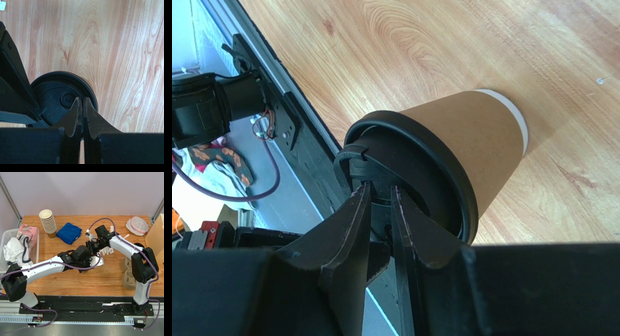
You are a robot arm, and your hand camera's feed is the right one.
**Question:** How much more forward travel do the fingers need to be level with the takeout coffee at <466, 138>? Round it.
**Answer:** The takeout coffee at <466, 138> is 3 cm ahead.

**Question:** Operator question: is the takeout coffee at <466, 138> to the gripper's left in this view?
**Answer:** Nope

